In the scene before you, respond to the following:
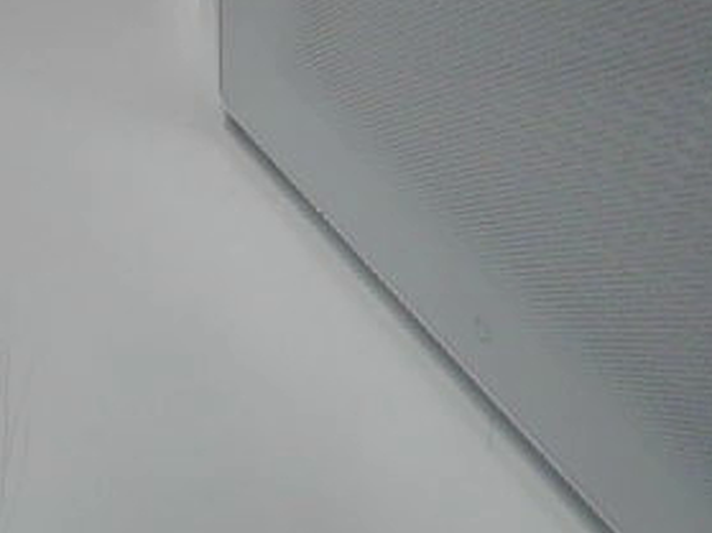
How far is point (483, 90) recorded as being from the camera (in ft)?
1.287

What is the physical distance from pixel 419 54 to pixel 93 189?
180 millimetres

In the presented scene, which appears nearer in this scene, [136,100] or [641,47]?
[641,47]

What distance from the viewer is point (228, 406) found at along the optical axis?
45.6cm

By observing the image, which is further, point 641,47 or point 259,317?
point 259,317

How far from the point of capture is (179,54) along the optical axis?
1.968 ft

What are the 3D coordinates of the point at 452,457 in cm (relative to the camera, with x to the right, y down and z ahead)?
(3.4, 6.8, 44.8)

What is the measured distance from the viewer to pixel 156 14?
2.038 ft

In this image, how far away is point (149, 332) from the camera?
478 millimetres

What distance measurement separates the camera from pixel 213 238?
0.516m

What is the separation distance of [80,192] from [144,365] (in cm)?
10.0

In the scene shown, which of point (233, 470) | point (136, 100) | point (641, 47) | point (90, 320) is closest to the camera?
point (641, 47)

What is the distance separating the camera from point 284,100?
51.3 cm

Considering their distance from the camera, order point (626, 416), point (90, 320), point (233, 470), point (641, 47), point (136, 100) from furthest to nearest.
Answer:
point (136, 100)
point (90, 320)
point (233, 470)
point (626, 416)
point (641, 47)

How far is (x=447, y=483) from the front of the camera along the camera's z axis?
44.0 centimetres

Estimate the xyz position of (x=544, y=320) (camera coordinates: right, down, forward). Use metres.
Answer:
(0.061, 0.017, 0.411)

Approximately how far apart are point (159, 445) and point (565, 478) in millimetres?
143

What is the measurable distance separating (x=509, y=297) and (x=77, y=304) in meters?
0.171

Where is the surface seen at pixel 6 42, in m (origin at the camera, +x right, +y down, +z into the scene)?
(-0.167, -0.107, 0.598)

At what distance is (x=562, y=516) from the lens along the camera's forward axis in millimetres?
434

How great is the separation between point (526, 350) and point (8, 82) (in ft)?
0.943

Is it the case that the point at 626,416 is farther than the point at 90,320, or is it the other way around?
the point at 90,320

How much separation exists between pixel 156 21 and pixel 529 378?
287 mm
